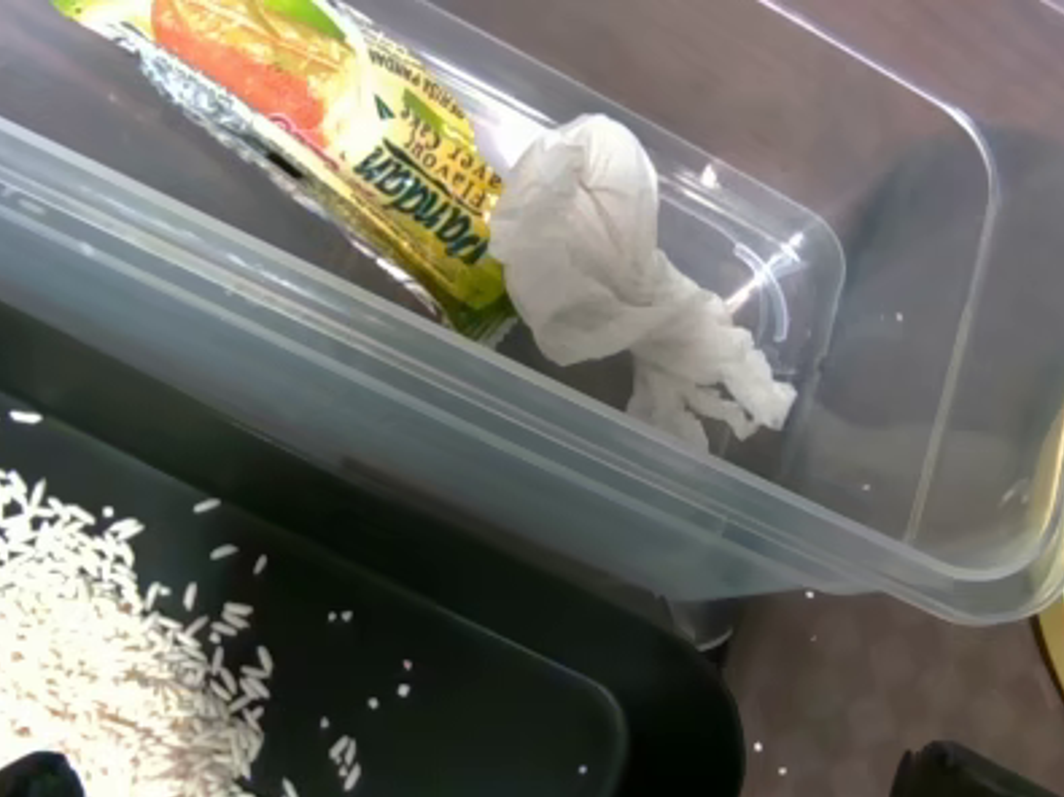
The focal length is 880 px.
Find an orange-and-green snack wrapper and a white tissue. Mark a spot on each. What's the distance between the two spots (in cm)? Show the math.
Orange-and-green snack wrapper: pixel (346, 135), depth ≈ 23.0 cm
White tissue: pixel (628, 257), depth ≈ 19.7 cm
Difference in the image plane ≈ 8.0 cm
Depth difference = 23.0 - 19.7 = 3.3 cm
Straight-line distance = sqrt(difference in the image plane^2 + depth difference^2) = sqrt(8.0^2 + 3.3^2) = 8.7 cm
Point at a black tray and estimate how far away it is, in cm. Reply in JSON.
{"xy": [507, 782], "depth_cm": 21.1}
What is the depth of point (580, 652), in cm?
21.4
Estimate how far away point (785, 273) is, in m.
0.256
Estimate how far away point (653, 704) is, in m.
0.211
